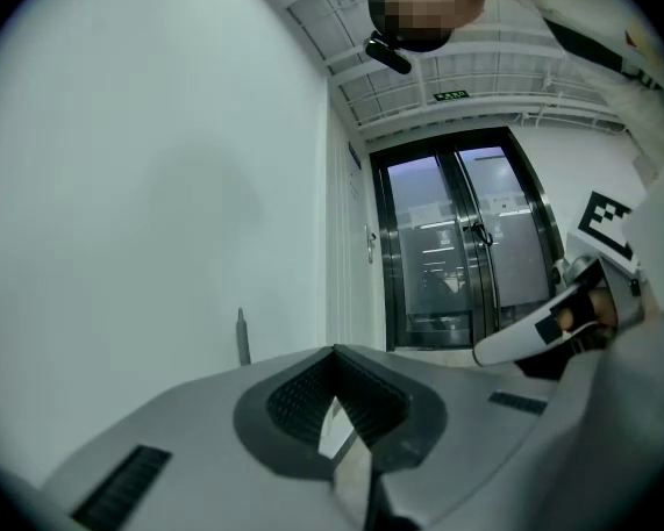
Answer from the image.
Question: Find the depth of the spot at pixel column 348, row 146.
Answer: about 135cm

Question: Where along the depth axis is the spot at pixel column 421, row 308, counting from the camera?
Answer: about 176cm

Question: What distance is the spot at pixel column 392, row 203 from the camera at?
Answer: about 207cm

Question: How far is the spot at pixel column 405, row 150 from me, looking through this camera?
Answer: about 204cm

